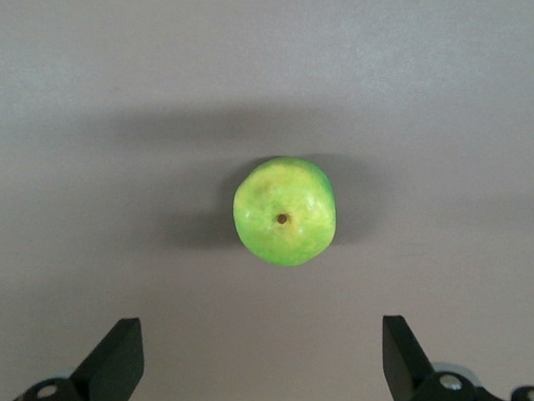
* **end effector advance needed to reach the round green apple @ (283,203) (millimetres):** 127
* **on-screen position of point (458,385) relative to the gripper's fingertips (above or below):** below
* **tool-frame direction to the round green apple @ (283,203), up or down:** up
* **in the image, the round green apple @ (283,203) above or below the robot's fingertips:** above
